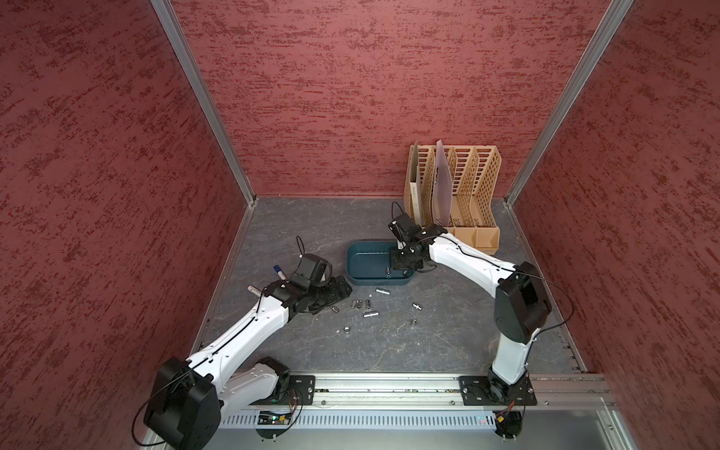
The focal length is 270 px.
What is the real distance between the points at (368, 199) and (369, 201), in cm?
1.4
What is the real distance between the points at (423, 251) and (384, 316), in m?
0.357
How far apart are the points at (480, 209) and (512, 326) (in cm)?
74.6
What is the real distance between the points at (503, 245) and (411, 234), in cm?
56.4
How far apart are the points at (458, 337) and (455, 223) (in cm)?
46.7
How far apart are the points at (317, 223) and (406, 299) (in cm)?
48.0
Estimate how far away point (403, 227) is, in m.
0.711
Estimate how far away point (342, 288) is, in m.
0.742
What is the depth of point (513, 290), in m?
0.475
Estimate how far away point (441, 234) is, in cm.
63.5
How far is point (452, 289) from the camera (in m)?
0.953
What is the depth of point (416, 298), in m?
0.933
